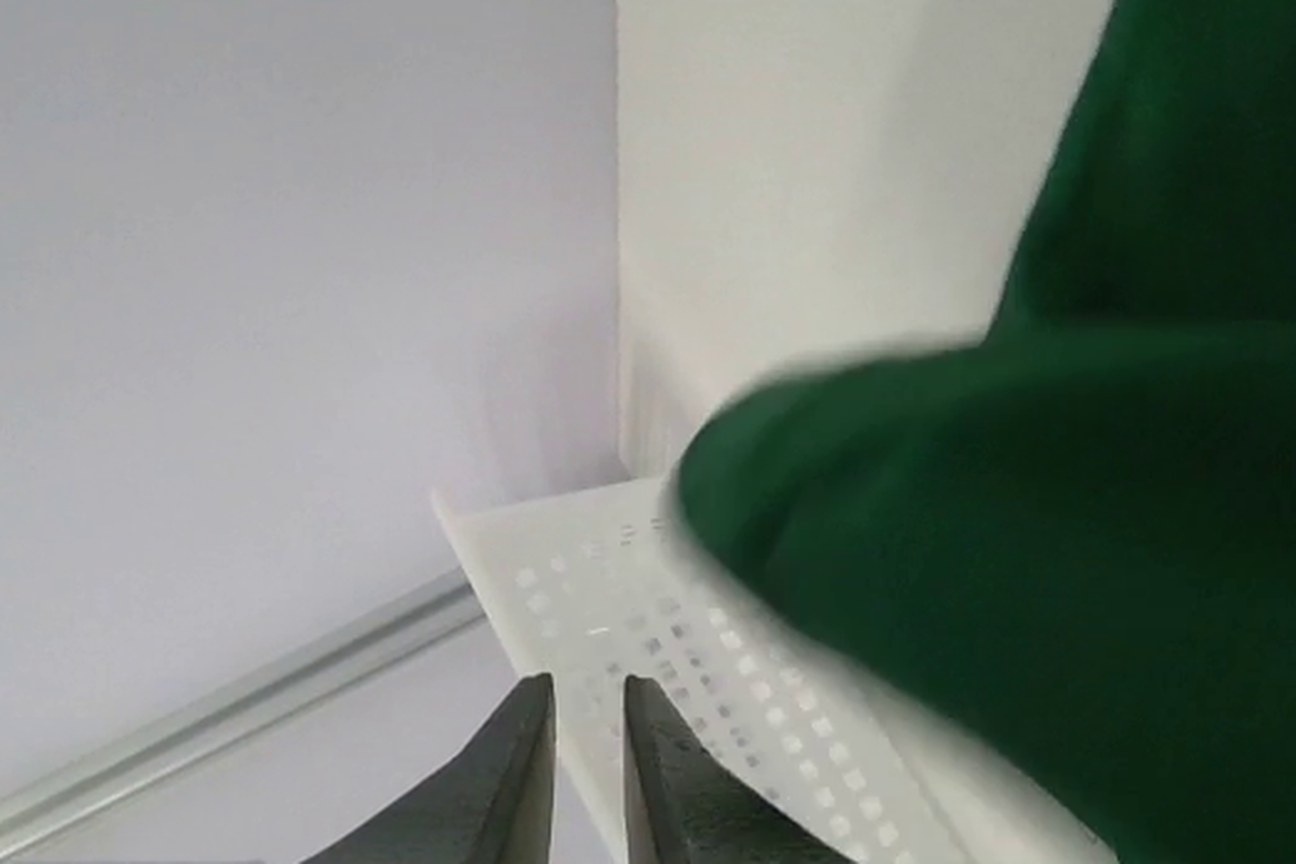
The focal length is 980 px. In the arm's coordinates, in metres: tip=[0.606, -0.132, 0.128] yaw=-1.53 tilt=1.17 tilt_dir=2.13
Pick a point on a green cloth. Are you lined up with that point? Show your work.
Green cloth: at (1200, 309)
Where the gripper would land, going straight down: (1150, 407)
Offset right in the image ≈ -0.007 m, ignoring height (the point only appears right of the landing spot because of the viewpoint)
Offset up in the image ≈ 0.019 m
Image right, in the arm's axes = (cos(yaw), sin(yaw)) = (cos(-1.53), sin(-1.53)) = (0.041, -0.999)
Image up, in the arm's axes = (-sin(yaw), cos(yaw)) = (0.999, 0.041)
Move = offset right · image right + offset up · image up = -0.007 · (0.041, -0.999) + 0.019 · (0.999, 0.041) = (0.019, 0.008) m
New position = tip + move = (0.606, -0.132) + (0.019, 0.008) = (0.625, -0.124) m
Distance to move = √(0.019² + 0.008²) = 0.021 m
Lined up (within 0.02 m)? 0.021 ≥ 0.02, so no
